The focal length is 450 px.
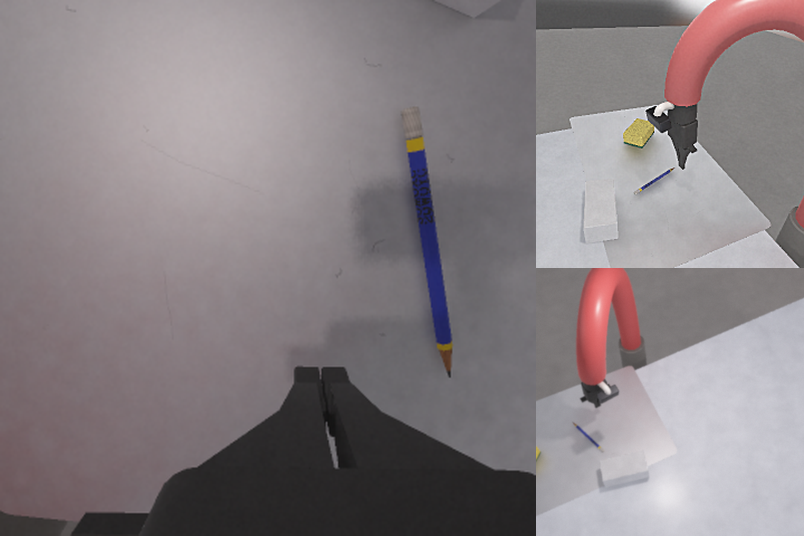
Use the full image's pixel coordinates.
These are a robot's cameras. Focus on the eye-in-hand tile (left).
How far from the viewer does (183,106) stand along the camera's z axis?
0.214m

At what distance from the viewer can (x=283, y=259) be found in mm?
232

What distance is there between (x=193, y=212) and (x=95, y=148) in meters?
0.055

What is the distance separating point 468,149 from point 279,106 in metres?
0.094

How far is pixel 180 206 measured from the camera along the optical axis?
0.741 ft

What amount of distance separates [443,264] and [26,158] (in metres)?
0.213

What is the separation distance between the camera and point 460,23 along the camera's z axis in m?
0.201

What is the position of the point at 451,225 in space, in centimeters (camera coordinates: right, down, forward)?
(9.3, -2.2, 22.5)

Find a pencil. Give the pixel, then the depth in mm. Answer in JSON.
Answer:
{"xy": [429, 231], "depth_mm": 218}

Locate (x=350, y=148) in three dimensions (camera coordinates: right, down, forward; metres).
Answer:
(0.040, -0.058, 0.217)

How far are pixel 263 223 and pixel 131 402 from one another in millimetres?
124

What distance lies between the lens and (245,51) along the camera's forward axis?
207 mm

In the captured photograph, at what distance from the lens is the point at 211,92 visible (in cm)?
21.2

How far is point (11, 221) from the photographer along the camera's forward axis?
0.755 ft

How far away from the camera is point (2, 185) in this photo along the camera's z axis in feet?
0.739
